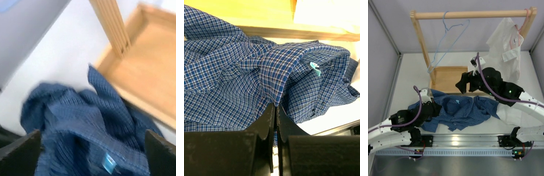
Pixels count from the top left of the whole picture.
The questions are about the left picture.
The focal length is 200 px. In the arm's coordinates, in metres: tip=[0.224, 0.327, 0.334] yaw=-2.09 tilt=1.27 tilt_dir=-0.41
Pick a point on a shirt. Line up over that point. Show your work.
Shirt: pixel (82, 130)
Spot straight below the gripper: (130, 157)
Error right in the image ≈ -0.065 m
Error up in the image ≈ 0.040 m
Image right, in the arm's axes = (cos(yaw), sin(yaw)) = (cos(-2.09), sin(-2.09)) = (-0.496, -0.868)
Image up, in the arm's axes = (-sin(yaw), cos(yaw)) = (0.868, -0.496)
Move = error right × image right + error up × image up = -0.065 × (-0.496, -0.868) + 0.040 × (0.868, -0.496) = (0.067, 0.037) m
Goal = tip + move = (0.224, 0.327) + (0.067, 0.037) = (0.291, 0.364) m
Distance to move = √(0.067² + 0.037²) = 0.077 m
Lined up already (within 0.02 m)? 0.077 ≥ 0.02, so no
